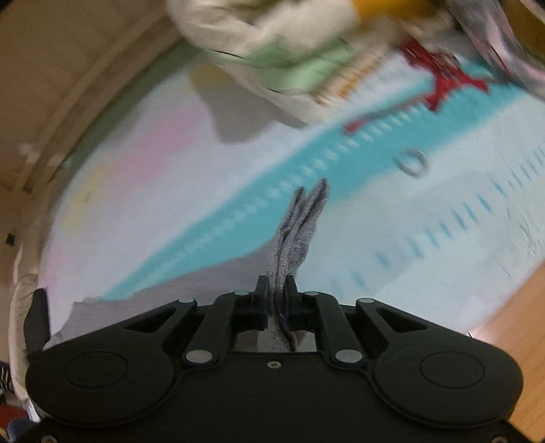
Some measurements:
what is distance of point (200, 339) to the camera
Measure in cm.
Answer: 6.6cm
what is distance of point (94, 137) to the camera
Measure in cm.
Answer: 95.7cm
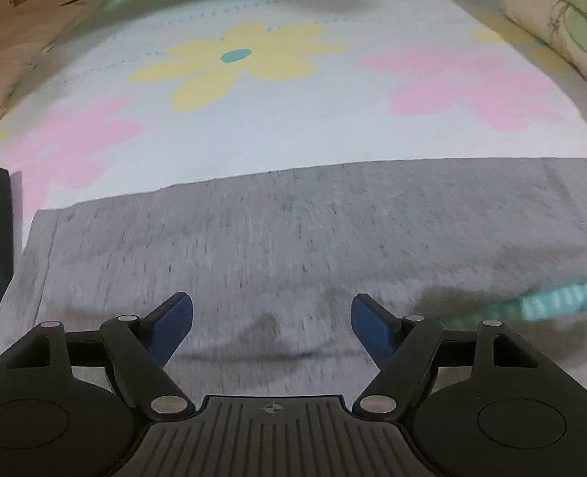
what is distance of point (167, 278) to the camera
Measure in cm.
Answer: 28.3cm
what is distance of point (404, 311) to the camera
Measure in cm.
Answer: 26.4cm
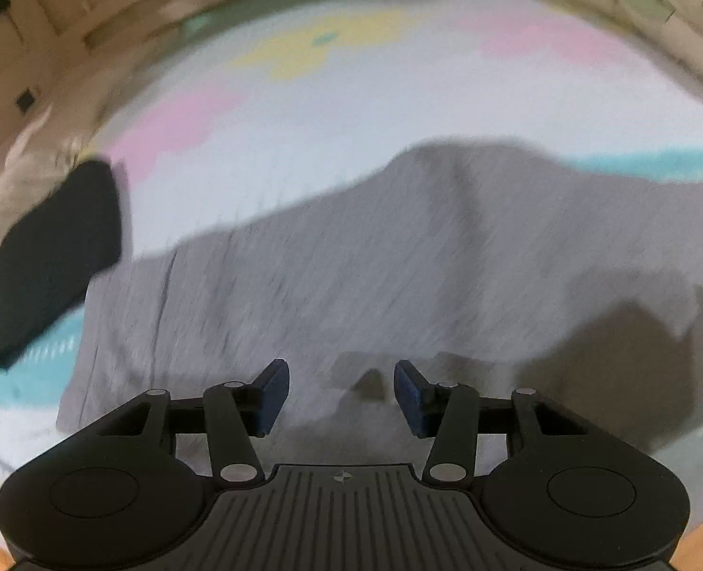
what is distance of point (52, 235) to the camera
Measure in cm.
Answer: 33.6cm
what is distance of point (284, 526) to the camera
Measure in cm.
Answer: 4.9cm
